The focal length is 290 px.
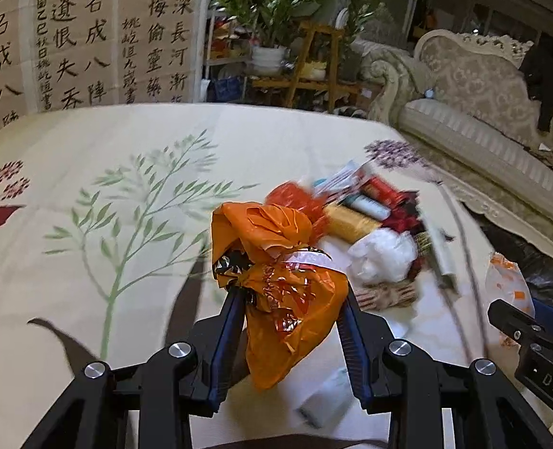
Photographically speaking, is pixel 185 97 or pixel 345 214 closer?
pixel 345 214

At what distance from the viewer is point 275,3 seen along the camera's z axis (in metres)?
0.968

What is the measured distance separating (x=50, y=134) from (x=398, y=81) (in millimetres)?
1621

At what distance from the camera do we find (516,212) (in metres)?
1.213

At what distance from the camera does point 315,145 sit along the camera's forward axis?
384mm

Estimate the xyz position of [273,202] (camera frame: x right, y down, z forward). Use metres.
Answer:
(-0.002, -0.015, 0.207)

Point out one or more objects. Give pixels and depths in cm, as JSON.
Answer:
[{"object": "crumpled orange bag", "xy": [285, 283], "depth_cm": 11.1}]

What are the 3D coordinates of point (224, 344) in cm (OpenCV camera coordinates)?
(-1.6, 3.7, 8.5)

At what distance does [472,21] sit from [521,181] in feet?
15.494

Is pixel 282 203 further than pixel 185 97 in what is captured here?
No

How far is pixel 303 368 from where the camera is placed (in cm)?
15.7

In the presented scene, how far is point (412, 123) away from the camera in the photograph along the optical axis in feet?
4.700

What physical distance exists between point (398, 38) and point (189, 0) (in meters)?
3.624

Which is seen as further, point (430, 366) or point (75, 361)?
point (75, 361)

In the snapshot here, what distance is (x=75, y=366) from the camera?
129 millimetres

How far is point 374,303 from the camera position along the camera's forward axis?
18.8 cm

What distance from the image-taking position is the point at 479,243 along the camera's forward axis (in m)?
0.265

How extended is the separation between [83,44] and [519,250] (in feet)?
3.961
